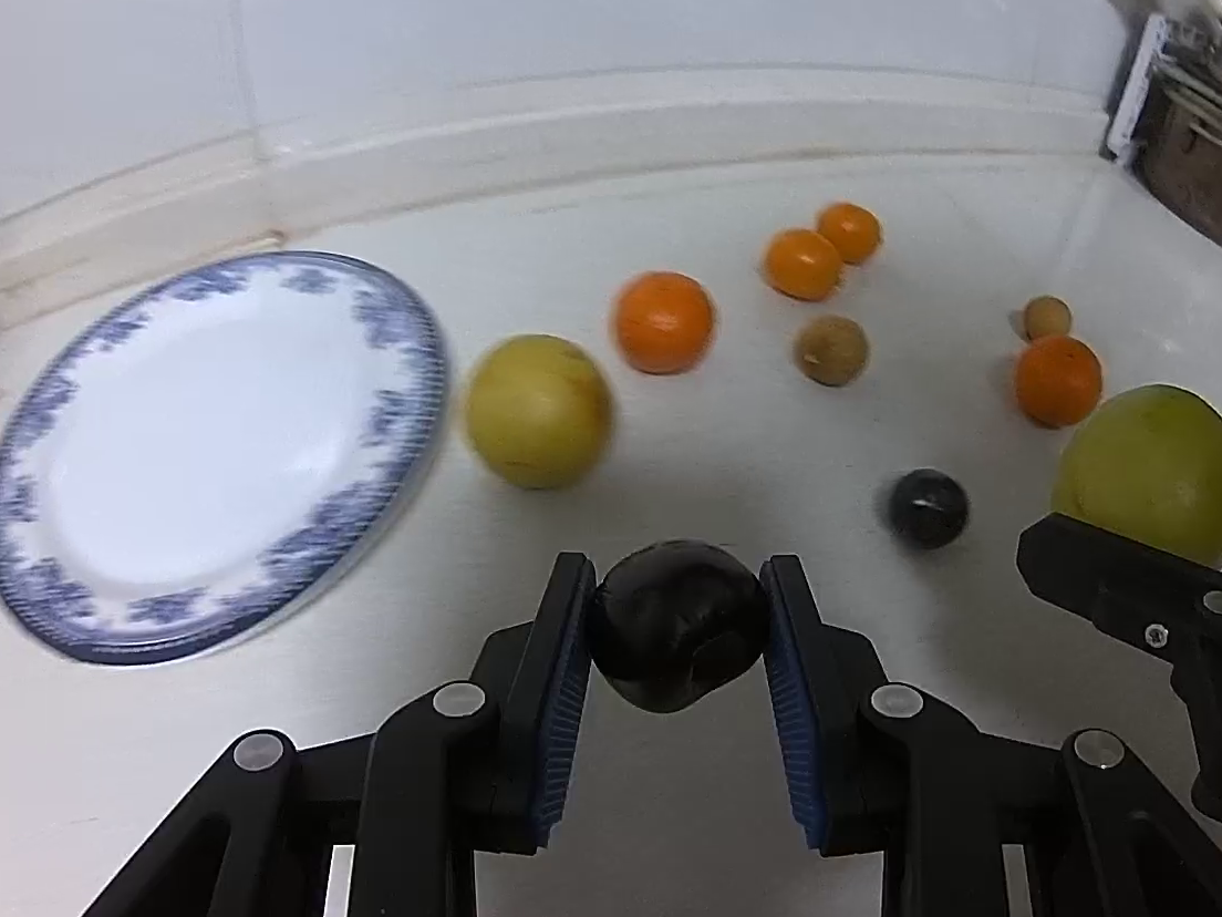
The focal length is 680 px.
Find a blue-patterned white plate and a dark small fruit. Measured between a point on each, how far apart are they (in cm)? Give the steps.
Blue-patterned white plate: at (200, 461), depth ≈ 20.8 cm
Dark small fruit: at (927, 506), depth ≈ 20.3 cm
Offset across the image ≈ 25.6 cm
Depth offset = 20.8 - 20.3 = 0.5 cm
Straight-line distance = √(offset across the image² + depth offset²) = √(25.6² + 0.5²) = 25.6 cm
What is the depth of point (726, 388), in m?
0.265
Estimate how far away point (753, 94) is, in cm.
39.5
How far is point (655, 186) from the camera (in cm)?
38.5
